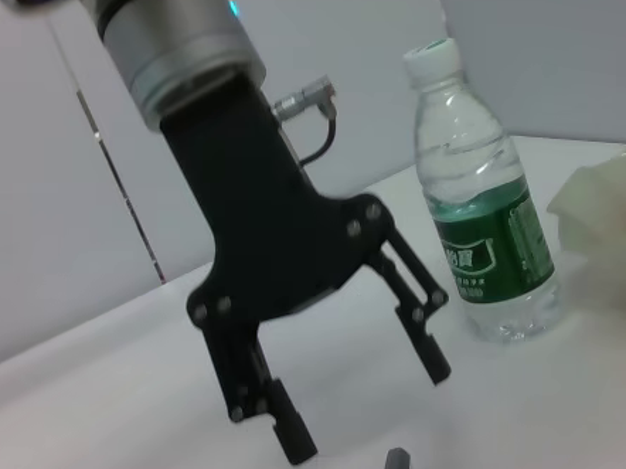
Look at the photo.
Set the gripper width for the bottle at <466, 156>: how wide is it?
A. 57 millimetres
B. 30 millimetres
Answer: A.
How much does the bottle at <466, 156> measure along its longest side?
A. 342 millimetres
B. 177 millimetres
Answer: B.
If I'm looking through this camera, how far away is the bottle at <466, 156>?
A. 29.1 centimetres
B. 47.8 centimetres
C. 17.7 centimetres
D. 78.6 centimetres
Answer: B.
